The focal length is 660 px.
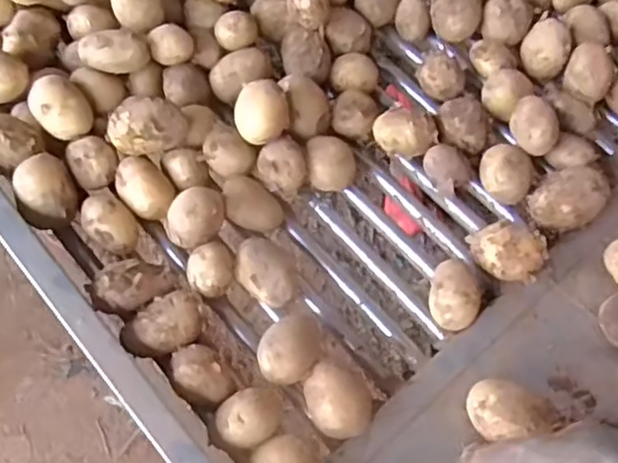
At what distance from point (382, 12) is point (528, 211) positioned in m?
0.277

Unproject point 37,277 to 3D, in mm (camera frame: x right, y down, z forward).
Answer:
(-231, 40, 559)

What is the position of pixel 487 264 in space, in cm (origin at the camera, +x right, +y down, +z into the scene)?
(16.4, 3.0, 60.5)

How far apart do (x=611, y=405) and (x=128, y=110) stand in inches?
20.27

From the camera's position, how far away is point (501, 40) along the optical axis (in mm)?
715

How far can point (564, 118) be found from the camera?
679 mm

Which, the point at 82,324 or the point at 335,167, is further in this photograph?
the point at 335,167

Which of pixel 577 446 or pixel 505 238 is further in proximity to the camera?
pixel 505 238

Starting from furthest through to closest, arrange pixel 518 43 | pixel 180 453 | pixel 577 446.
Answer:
pixel 518 43
pixel 180 453
pixel 577 446

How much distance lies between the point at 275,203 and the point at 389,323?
0.159 meters

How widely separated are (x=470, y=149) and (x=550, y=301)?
6.69 inches

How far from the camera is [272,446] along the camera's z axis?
0.518 meters

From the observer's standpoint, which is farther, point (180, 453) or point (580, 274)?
point (580, 274)

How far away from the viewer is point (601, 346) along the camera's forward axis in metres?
0.601

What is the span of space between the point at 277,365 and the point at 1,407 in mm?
1097

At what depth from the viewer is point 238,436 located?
0.523m

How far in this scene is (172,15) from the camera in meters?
0.724

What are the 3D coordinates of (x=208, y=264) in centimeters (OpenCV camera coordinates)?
(-9.0, 2.9, 58.7)

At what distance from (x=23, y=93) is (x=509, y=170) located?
479 millimetres

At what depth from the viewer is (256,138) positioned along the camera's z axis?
0.628m

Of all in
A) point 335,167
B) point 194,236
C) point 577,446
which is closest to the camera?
point 577,446

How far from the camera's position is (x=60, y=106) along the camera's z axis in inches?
24.41

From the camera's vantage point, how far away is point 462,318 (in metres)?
0.588
